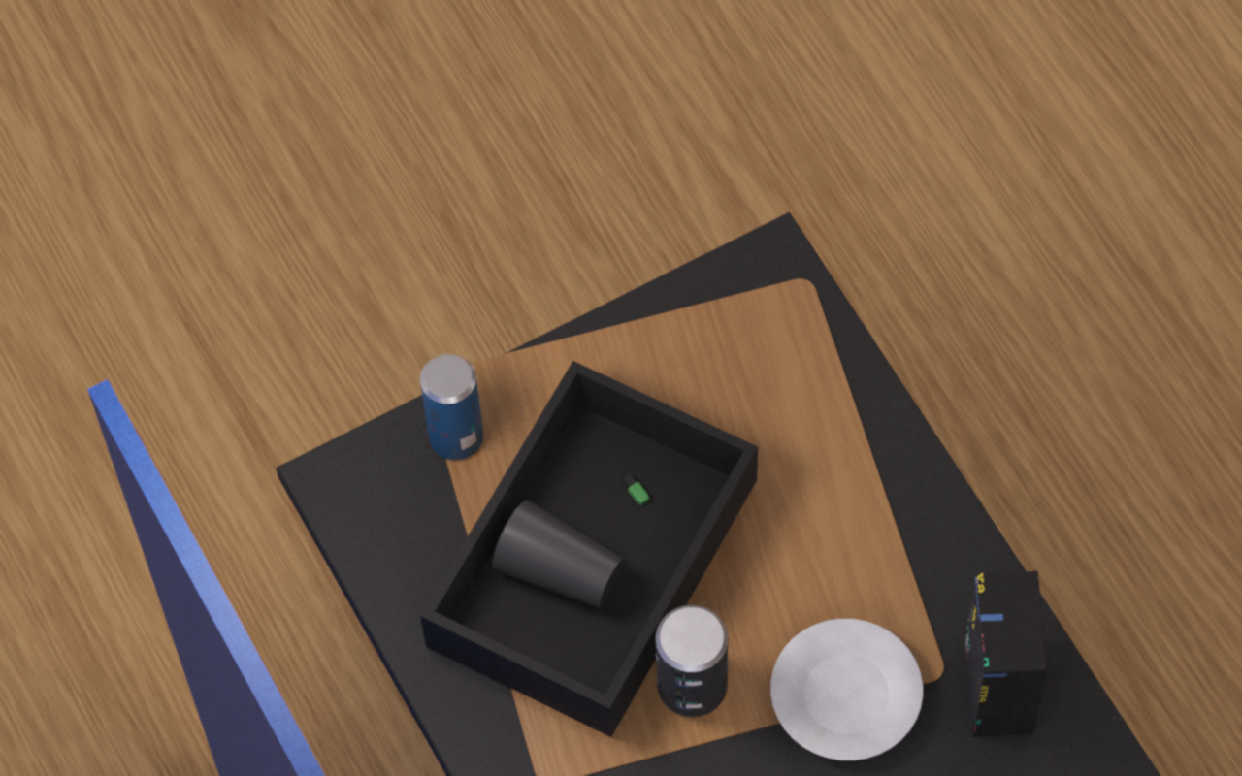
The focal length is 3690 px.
Euclidean the point at (509, 311)–the plate at (846, 689) ... 3.6 feet.
more remote of the point at (1051, 592) and the plate at (846, 689) ... The point at (1051, 592).
distance from camera to the cup at (557, 557) ... 11.4 feet.
the can at (452, 406) camera range ... 11.4 feet.
the point at (551, 639) depth estimate ... 11.5 feet.
